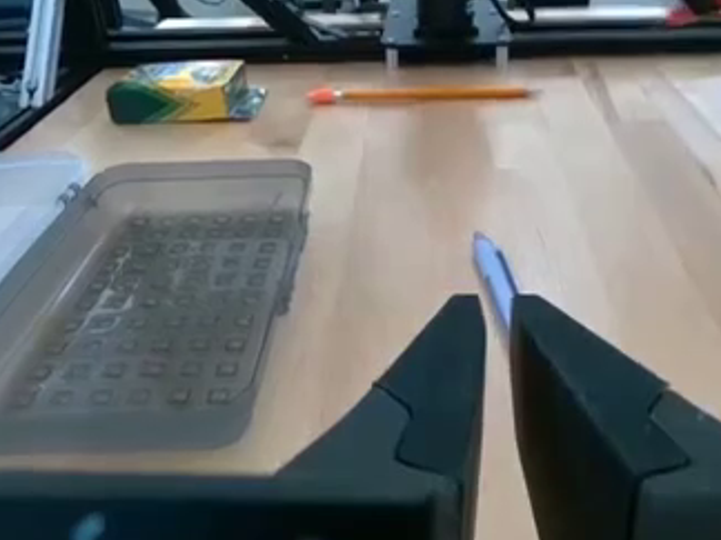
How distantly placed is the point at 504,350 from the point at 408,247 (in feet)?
0.339

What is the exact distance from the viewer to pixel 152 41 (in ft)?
2.426

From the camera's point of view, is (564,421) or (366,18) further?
(366,18)

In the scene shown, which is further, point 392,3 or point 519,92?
point 392,3

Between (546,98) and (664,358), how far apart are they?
13.27 inches

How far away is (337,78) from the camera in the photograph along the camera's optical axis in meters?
0.674

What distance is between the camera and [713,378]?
0.308m

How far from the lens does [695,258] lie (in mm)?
384

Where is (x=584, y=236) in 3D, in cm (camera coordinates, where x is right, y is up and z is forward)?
(13.1, 1.9, 41.2)

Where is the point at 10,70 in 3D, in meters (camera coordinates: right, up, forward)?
(-0.353, 0.204, 0.749)

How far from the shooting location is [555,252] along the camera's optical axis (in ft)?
1.315

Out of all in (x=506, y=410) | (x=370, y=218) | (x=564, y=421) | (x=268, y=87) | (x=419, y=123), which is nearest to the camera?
(x=564, y=421)

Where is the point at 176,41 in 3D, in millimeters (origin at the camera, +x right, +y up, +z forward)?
(-184, 232, 731)

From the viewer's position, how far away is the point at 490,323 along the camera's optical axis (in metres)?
0.351

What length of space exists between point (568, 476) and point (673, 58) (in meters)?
0.697

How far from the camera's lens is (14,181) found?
0.482 metres

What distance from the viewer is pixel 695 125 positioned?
53.3cm

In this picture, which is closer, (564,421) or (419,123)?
(564,421)

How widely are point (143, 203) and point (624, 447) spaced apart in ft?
1.427

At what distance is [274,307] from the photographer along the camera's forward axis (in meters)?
0.367

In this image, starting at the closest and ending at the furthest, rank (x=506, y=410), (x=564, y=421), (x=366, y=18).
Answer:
(x=564, y=421), (x=506, y=410), (x=366, y=18)

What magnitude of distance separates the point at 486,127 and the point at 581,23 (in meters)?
0.265

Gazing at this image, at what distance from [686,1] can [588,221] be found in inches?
5.35
